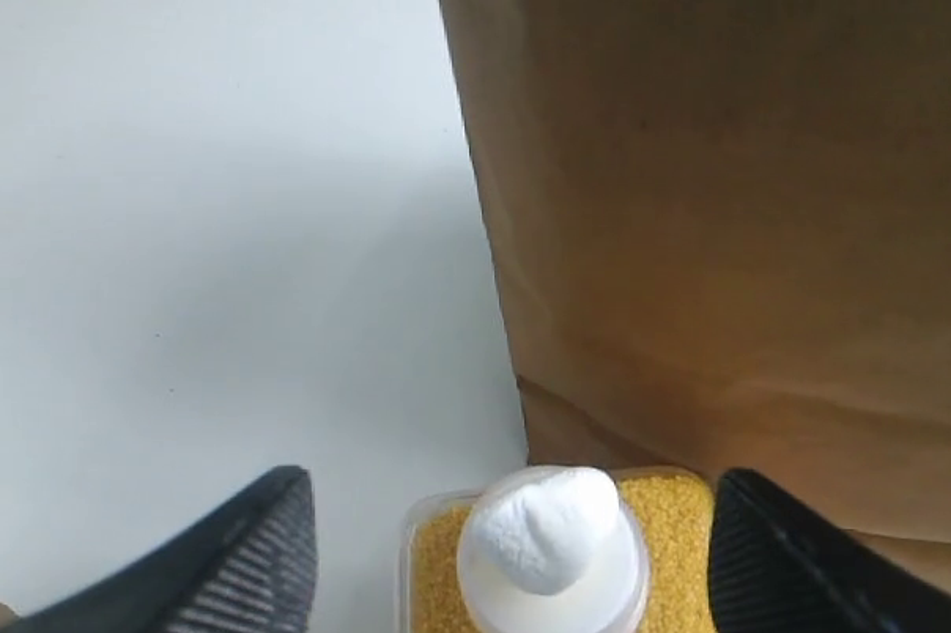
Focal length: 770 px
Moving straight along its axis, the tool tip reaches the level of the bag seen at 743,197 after 1.6 inches.
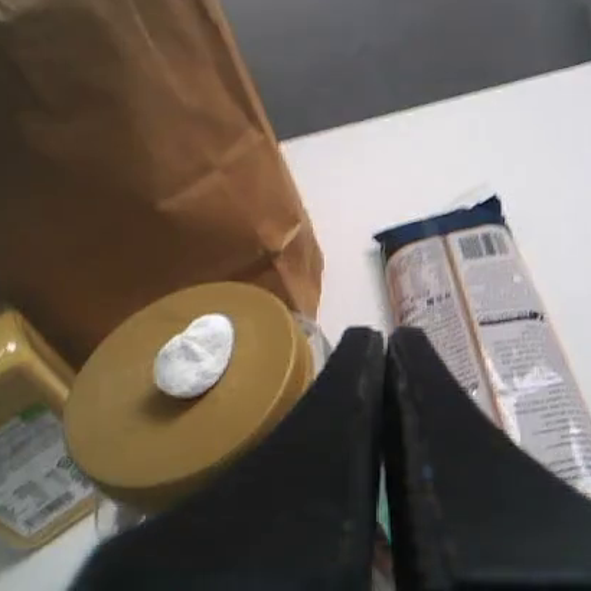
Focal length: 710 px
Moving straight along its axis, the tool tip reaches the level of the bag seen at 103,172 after 10.5 inches.
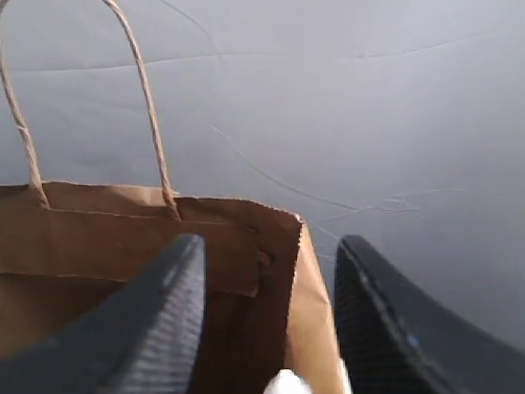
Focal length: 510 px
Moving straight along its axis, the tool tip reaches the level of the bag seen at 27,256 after 5.5 inches.
